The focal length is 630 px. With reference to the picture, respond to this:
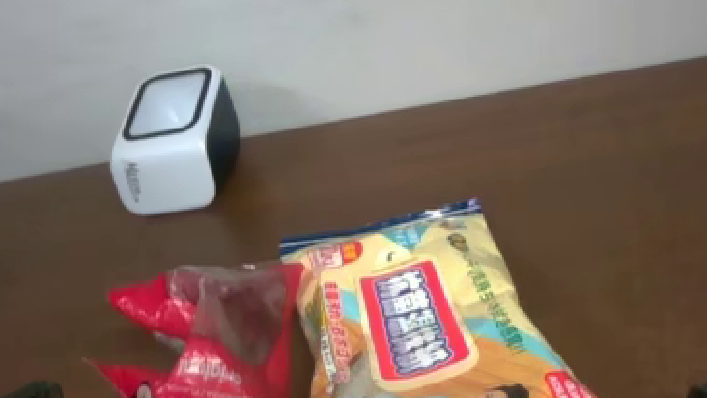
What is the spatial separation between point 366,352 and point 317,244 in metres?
0.118

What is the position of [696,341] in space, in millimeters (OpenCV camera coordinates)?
(170, 70, 306)

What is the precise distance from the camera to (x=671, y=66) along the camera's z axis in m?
0.578

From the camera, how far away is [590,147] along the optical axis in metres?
0.485

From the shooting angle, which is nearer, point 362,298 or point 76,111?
point 362,298

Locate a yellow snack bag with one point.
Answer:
[422, 362]

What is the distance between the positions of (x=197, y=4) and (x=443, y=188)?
30.5cm

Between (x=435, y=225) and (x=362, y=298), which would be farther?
(x=435, y=225)

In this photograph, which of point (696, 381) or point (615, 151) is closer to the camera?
point (696, 381)

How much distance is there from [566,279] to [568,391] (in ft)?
0.404

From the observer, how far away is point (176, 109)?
559 mm

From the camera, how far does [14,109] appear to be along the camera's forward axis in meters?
0.679

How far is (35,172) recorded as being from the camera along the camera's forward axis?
72.1cm

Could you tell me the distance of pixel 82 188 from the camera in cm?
65.4

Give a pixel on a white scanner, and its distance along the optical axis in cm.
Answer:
(174, 140), 53.0 cm

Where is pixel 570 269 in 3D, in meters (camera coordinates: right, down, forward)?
(0.130, 0.042, 0.372)

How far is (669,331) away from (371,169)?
0.284m

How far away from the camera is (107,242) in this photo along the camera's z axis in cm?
54.0

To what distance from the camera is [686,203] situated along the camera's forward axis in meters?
0.397

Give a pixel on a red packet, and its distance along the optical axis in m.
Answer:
(211, 371), 0.288 m
